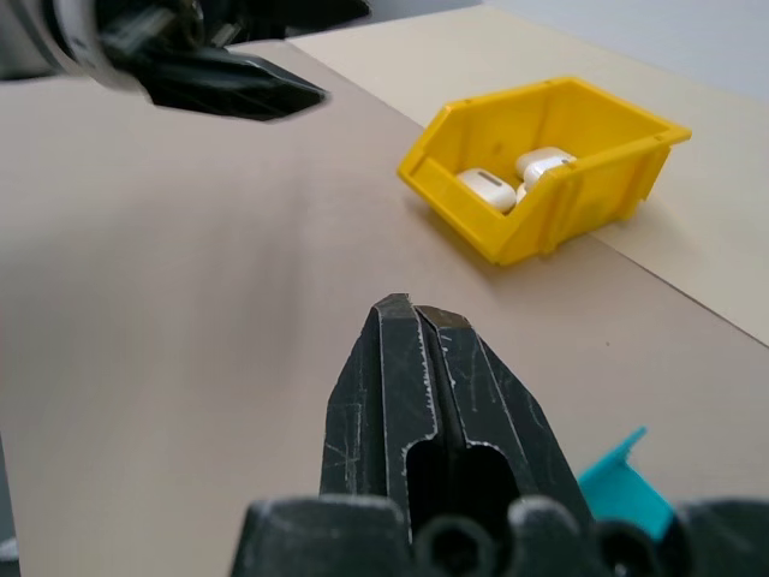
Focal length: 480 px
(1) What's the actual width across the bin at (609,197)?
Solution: approximately 15 centimeters
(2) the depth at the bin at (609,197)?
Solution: approximately 33 centimeters
